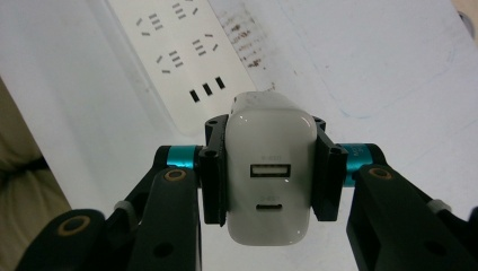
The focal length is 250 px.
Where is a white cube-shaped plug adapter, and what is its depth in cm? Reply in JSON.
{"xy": [271, 130], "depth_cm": 8.5}
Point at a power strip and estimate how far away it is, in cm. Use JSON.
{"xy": [188, 58], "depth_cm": 23.8}
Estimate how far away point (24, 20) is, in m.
0.25
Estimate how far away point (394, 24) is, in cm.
29.4
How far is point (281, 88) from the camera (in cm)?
27.4
